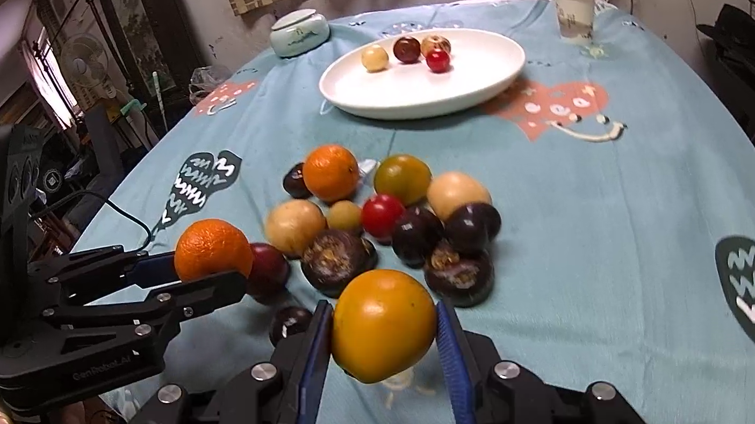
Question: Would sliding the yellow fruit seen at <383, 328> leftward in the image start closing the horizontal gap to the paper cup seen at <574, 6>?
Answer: No

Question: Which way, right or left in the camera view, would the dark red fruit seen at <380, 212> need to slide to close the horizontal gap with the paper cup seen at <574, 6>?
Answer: Right

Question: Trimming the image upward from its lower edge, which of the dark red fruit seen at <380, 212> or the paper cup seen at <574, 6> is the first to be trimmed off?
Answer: The dark red fruit

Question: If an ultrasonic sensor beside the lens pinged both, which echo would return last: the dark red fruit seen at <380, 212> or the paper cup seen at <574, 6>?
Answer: The paper cup

